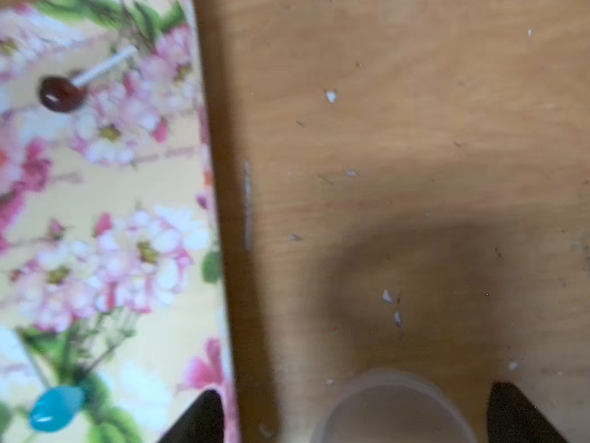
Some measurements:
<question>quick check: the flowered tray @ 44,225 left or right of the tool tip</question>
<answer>left</answer>
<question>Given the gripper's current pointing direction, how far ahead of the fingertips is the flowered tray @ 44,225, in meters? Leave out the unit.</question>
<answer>0.067</answer>
